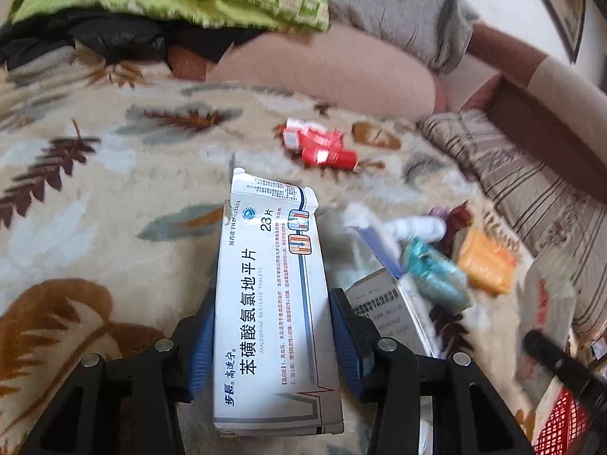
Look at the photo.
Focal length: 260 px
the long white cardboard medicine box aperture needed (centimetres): 5.0
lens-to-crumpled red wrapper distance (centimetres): 28.3
